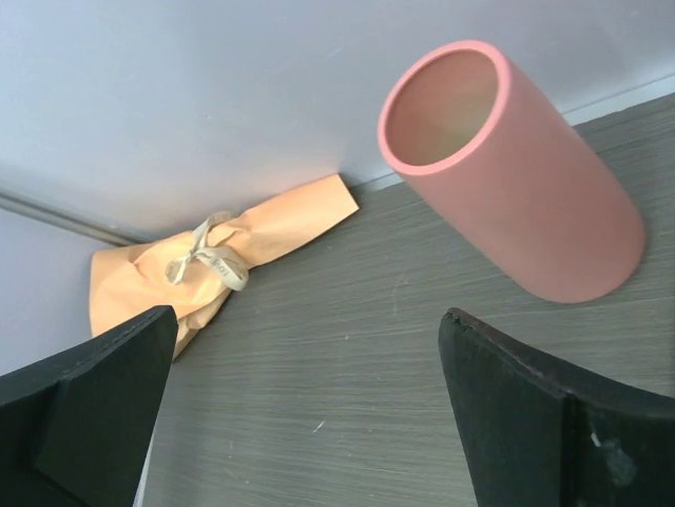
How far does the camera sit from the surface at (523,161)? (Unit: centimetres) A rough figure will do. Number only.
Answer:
27
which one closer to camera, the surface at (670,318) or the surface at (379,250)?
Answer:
surface at (670,318)
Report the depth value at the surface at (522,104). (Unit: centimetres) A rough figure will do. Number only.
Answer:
25
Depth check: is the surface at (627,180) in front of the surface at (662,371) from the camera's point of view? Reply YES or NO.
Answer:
NO
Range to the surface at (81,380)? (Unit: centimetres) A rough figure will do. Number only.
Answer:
9
